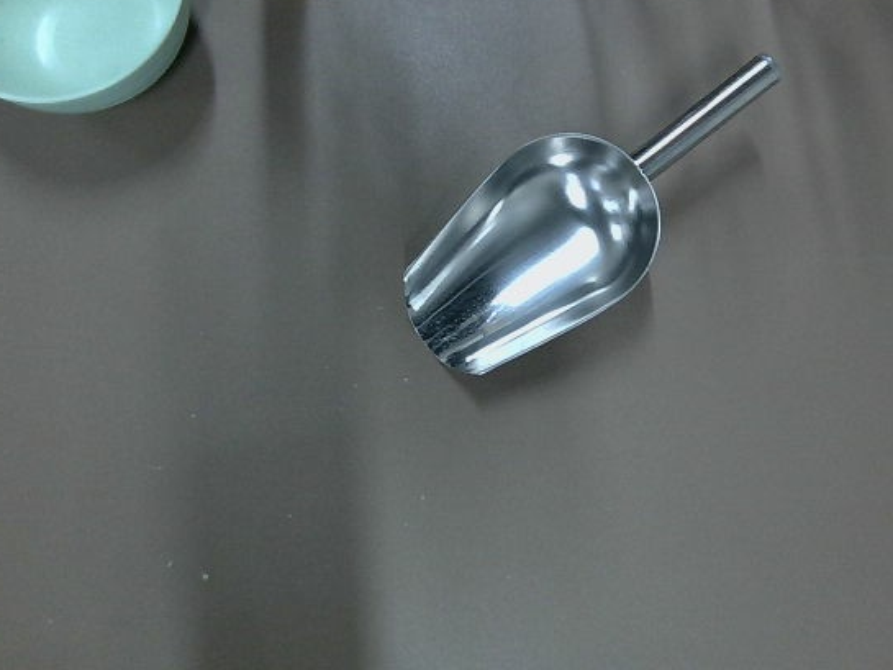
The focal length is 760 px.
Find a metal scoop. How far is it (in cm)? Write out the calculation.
Location: (534, 253)
Edge pixels: (556, 135), (644, 274)
Span in pixels = √((644 - 556)² + (274 - 135)²) = 165 px
Real span ≈ 8.9 cm
Depth = focal length · real span / span in pixels = 760 · 8.9 / 165 = 41.0 cm
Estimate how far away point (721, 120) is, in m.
0.414
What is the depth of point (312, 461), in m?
0.408
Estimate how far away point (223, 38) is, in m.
0.456
